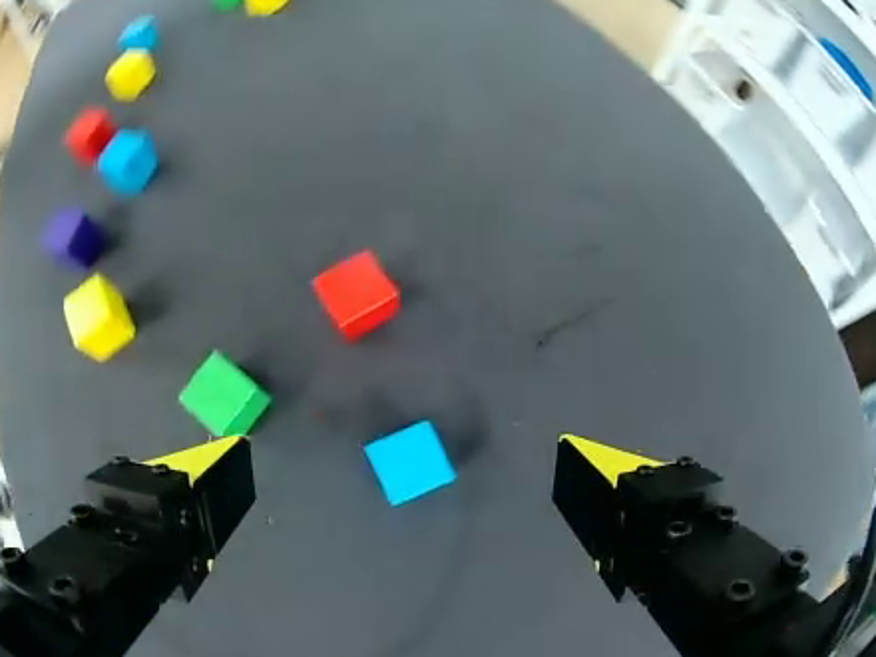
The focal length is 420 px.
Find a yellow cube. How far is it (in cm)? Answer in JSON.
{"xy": [98, 319], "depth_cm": 17.9}
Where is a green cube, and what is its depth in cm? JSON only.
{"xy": [221, 397], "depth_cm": 17.3}
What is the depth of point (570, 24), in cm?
40.0
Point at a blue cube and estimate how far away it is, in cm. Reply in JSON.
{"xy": [409, 458], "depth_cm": 17.2}
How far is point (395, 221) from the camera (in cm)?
25.7
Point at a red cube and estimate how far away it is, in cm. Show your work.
Position in the image: (359, 297)
Endpoints: (328, 313), (385, 277)
Span in pixels = √((385 − 328)² + (313 − 277)²) = 67 px
True span ≈ 3.3 cm
Distance = focal length × true span ÷ span in pixels = 420 × 3.3 ÷ 67 = 20.7 cm
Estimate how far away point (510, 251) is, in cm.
25.7
